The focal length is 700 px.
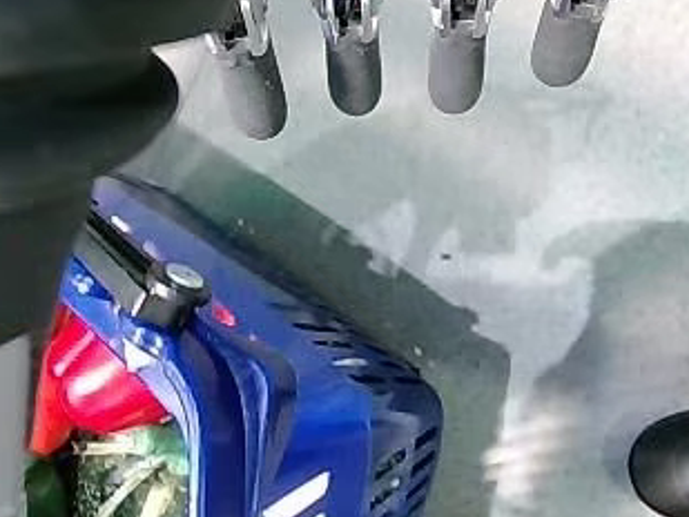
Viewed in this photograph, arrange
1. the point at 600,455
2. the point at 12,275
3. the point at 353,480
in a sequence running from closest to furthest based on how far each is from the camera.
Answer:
the point at 12,275 → the point at 353,480 → the point at 600,455

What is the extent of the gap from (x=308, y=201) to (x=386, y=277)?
0.319ft

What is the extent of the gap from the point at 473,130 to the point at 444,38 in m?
0.388

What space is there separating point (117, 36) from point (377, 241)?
1.783 ft

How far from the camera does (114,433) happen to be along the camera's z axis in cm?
46.2

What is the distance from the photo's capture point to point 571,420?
20.70 inches

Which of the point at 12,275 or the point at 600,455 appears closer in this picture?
the point at 12,275

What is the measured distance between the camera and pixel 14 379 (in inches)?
2.46

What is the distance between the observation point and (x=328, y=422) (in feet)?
0.962

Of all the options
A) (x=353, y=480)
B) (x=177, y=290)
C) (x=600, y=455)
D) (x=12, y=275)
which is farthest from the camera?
(x=600, y=455)

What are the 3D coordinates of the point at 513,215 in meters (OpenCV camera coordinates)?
(0.133, -0.034, 0.549)

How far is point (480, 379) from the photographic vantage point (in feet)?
1.824

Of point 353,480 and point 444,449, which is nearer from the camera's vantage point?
point 353,480

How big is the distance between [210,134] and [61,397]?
0.962 ft

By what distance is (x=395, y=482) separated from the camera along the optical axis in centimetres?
40.7

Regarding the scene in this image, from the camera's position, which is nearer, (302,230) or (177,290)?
(177,290)

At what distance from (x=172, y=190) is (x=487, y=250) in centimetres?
30.0

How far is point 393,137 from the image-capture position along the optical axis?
58.6 cm

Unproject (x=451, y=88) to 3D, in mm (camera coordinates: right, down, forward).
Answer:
(31, -49, 202)

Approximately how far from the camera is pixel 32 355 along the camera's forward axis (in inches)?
2.51

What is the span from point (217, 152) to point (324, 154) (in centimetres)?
10.8

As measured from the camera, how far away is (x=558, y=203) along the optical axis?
53.8cm

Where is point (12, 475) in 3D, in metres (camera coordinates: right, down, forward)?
(-0.031, 0.021, 0.069)
